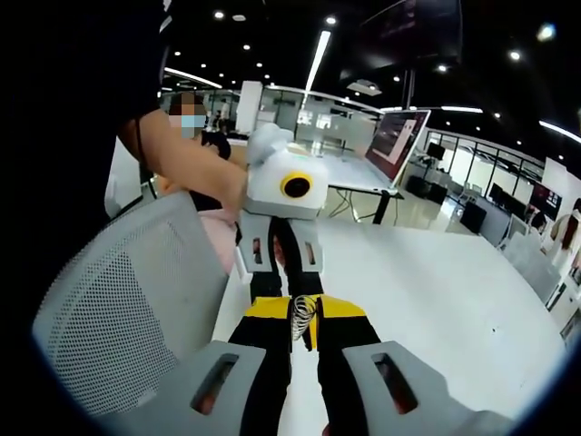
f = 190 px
- What's the distance from my viewpoint to point (300, 128) (m)?
- 5.05 m
- What distance separates point (375, 108) from the camera (m)?
- 4.82 m
- Range to point (256, 109) (m)?
- 4.59 m
- Depth reading at point (431, 294) (m)?
- 0.34 m
- Which is closer: point (415, 202), point (266, 199)?
- Point (266, 199)
- Depth reading at point (452, 174) (m)?
- 4.15 m
